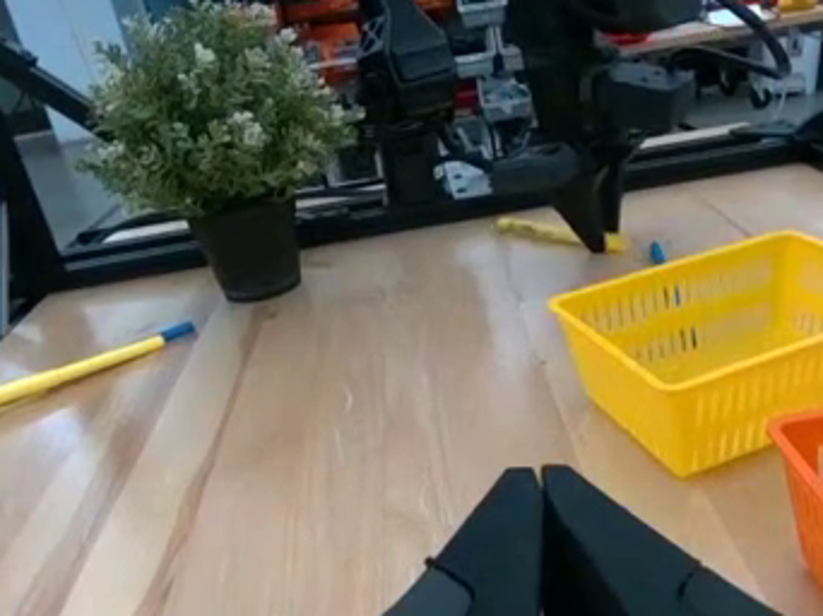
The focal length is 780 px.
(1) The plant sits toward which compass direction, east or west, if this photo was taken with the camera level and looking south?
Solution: East
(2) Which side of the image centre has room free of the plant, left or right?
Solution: Right
